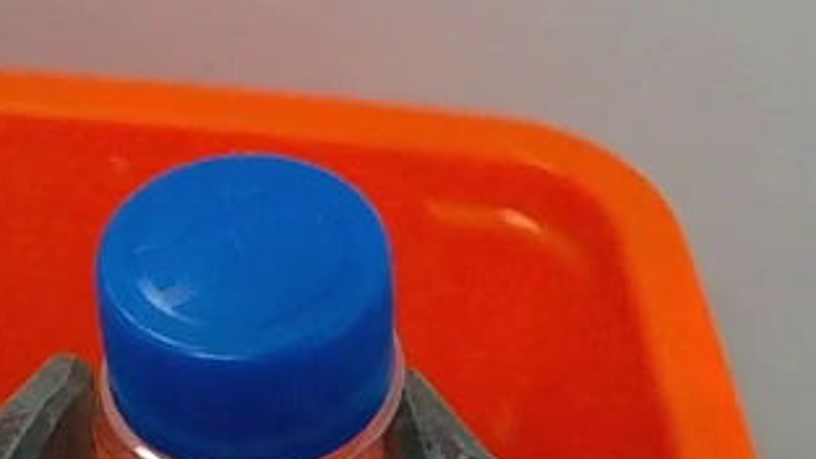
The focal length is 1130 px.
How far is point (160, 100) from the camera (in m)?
0.32
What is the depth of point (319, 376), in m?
0.11
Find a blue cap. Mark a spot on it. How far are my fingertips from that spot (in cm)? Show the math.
Where the fingertips would meet: pixel (248, 385), depth ~ 14.9 cm
Blue cap: pixel (246, 324), depth ~ 11.0 cm
Forward = object depth - fingertip depth = 11.0 - 14.9 = -3.9 cm
Right of the fingertips ~ 0.1 cm
Down from the fingertips ~ -1.0 cm
Straight-line distance = sqrt(forward**2 + right**2 + down**2) = sqrt((-3.9)**2 + 0.1**2 + (-1.0)**2) = 4.0 cm
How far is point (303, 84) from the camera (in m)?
0.43
